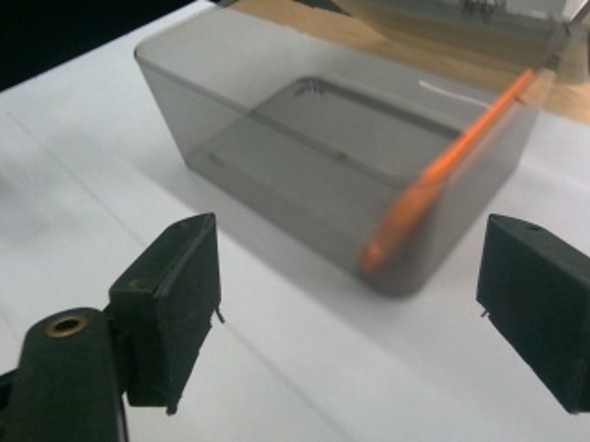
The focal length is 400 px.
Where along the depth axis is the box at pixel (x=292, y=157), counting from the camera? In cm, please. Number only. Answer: 20.2
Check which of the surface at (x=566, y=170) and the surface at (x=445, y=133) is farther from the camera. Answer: surface at (x=445, y=133)
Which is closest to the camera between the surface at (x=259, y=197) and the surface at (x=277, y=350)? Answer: surface at (x=277, y=350)
